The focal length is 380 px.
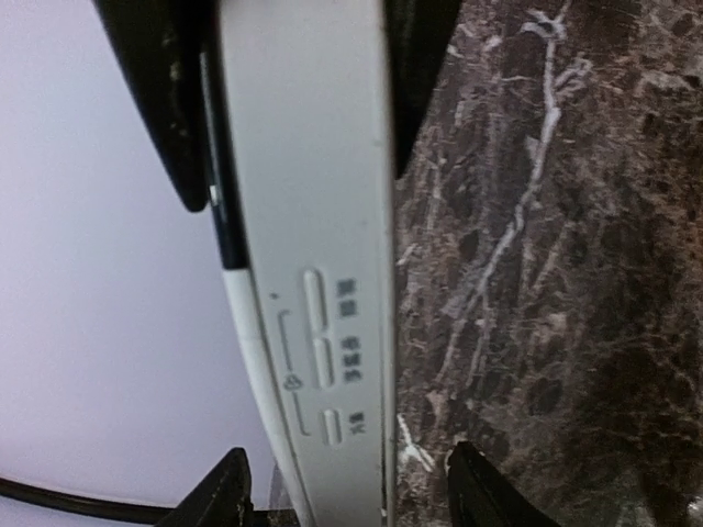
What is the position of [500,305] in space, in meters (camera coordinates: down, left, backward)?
(0.018, -0.070, -0.156)

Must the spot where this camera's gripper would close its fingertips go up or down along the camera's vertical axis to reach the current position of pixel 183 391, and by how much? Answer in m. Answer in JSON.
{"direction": "down", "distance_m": 0.146}

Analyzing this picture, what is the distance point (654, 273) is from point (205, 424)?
63.1cm

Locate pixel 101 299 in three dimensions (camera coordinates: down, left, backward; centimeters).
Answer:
(5.0, 35.0, -47.1)

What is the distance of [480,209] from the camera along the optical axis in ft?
0.58

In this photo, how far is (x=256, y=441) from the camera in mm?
595

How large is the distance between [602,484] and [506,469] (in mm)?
49

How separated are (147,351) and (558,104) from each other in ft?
1.89

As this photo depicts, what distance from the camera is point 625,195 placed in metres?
0.10

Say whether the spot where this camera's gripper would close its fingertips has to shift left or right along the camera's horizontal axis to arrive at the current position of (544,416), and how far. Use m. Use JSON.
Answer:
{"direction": "right", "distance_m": 0.075}

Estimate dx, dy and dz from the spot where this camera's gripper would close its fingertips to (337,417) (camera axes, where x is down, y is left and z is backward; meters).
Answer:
(-0.028, 0.003, 0.032)

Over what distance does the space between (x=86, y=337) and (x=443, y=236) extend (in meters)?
0.54

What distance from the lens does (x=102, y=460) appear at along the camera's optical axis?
527mm

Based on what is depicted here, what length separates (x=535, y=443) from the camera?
4.83 inches

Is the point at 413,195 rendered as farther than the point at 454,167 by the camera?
Yes

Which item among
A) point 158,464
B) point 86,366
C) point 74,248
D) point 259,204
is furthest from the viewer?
point 158,464

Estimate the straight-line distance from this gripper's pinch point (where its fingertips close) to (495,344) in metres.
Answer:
0.09

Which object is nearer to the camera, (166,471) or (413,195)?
(413,195)

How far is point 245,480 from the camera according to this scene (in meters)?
0.08

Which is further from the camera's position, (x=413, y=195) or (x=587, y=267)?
(x=413, y=195)

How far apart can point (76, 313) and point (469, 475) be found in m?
0.58

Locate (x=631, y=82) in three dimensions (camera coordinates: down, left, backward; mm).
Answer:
(-64, -102, -95)

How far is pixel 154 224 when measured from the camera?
18.55 inches

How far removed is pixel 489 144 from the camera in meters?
0.17

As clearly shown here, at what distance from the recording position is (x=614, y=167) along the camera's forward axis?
0.10m

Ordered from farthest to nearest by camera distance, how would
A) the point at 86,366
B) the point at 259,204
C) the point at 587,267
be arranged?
1. the point at 86,366
2. the point at 587,267
3. the point at 259,204

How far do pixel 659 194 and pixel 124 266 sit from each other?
56.0 cm
